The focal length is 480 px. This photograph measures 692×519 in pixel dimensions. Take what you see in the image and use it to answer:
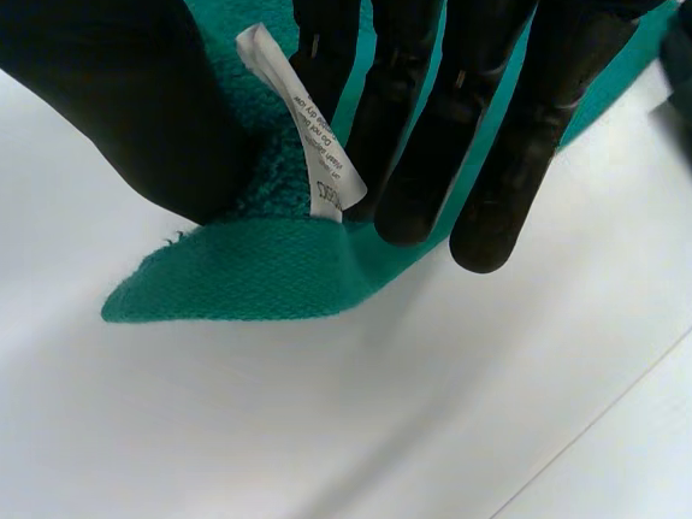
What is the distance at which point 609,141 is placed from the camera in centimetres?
26.6

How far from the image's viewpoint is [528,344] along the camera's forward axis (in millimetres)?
241

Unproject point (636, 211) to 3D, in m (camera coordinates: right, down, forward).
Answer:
(0.159, -0.027, 0.262)

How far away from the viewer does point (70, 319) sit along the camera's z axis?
212mm

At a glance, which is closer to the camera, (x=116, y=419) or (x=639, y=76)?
(x=116, y=419)

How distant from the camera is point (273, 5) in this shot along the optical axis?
223 mm

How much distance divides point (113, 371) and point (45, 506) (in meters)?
0.065

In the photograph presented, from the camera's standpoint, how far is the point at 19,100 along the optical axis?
0.693 ft

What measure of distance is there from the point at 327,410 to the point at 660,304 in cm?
18.5

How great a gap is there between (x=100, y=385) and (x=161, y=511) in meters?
0.063

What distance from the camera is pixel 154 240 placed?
0.715 ft

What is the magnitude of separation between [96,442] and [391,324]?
145mm

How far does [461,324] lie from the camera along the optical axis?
0.235 m

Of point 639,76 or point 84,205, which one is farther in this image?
point 639,76

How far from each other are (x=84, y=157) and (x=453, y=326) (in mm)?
192

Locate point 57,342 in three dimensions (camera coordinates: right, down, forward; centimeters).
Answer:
(-13.1, 3.8, 21.1)

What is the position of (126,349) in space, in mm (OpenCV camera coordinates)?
(-100, 41, 214)

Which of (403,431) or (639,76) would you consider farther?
(639,76)

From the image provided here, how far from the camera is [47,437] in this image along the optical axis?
20.8cm

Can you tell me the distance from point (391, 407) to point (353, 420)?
0.020 metres

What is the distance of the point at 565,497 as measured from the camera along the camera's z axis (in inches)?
9.54
